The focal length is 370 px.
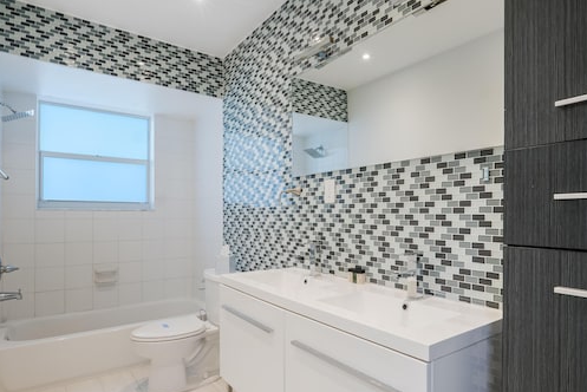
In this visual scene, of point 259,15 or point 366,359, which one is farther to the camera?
point 259,15

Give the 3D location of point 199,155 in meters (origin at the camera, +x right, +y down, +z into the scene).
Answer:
(-1.00, -0.43, 4.10)

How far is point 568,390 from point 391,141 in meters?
1.20

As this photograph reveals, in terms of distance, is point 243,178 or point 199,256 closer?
point 243,178

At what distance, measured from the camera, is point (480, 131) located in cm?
136

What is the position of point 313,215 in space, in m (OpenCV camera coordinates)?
(0.13, 0.12, 2.25)

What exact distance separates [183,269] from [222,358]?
2.19 m

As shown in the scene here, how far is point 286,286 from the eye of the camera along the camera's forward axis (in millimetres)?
2000

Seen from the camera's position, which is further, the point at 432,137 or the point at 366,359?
the point at 432,137

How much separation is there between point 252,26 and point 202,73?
700 millimetres

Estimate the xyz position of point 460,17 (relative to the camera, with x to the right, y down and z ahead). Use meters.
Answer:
(0.66, -0.70, 1.45)

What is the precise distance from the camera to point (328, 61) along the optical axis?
2091 mm

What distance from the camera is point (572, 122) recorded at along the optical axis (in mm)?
784

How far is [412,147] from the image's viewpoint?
5.32 ft

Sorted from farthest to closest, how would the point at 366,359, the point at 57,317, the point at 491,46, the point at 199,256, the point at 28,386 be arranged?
the point at 199,256 → the point at 57,317 → the point at 28,386 → the point at 491,46 → the point at 366,359

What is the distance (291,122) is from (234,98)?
953mm

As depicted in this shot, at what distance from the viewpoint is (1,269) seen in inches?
109

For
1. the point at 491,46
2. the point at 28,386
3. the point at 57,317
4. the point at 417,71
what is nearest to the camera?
the point at 491,46

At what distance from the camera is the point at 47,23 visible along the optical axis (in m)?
2.75

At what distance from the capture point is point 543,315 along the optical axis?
81 cm

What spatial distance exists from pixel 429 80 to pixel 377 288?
963 millimetres

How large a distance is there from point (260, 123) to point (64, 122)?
6.88ft

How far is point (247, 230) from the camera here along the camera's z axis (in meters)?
2.99
